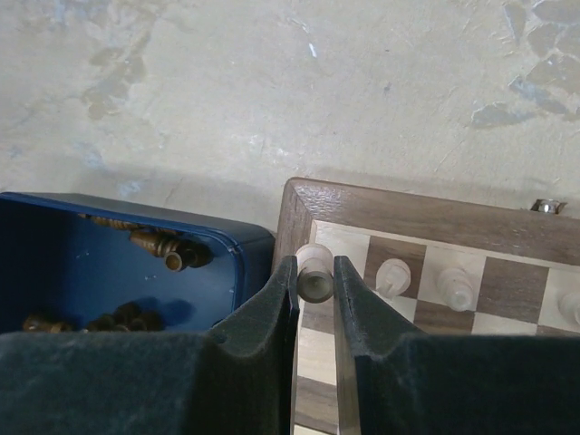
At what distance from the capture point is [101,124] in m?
0.297

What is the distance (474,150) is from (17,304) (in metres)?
0.325

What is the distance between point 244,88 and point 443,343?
0.251 metres

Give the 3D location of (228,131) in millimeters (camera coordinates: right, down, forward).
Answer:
(-40, -57, 266)

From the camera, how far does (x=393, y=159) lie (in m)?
0.233

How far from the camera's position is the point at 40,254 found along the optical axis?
0.988ft

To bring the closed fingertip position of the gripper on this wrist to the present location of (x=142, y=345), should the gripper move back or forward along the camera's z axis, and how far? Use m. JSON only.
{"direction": "back", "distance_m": 0.115}

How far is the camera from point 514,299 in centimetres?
19.2

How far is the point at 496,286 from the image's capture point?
0.639 feet

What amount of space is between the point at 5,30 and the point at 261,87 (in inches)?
8.59

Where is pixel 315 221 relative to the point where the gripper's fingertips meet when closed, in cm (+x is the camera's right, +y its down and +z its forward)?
(0.5, -1.5, 7.4)

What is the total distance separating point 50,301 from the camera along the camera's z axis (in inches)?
12.26

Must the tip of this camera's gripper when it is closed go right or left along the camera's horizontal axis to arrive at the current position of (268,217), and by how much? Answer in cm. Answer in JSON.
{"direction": "left", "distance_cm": 2.4}

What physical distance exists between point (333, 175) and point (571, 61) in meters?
0.145

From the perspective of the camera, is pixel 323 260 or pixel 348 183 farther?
pixel 348 183

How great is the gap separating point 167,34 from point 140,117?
59 millimetres

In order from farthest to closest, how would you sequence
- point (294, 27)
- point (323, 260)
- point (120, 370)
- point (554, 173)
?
point (294, 27), point (554, 173), point (323, 260), point (120, 370)

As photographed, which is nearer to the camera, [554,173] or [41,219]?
[554,173]

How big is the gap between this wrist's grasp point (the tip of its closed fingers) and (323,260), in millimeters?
11

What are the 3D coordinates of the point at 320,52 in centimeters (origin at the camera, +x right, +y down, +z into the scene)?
(1.9, -10.3, 24.5)

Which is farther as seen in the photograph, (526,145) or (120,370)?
(526,145)

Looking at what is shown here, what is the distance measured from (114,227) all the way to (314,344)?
6.19 inches

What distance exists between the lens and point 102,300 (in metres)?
0.299

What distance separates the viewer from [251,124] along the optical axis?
0.260 m

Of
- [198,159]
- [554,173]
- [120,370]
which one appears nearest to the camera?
[120,370]

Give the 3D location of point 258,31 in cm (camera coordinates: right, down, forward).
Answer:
(-2.0, -12.0, 25.7)

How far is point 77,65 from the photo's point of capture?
0.301m
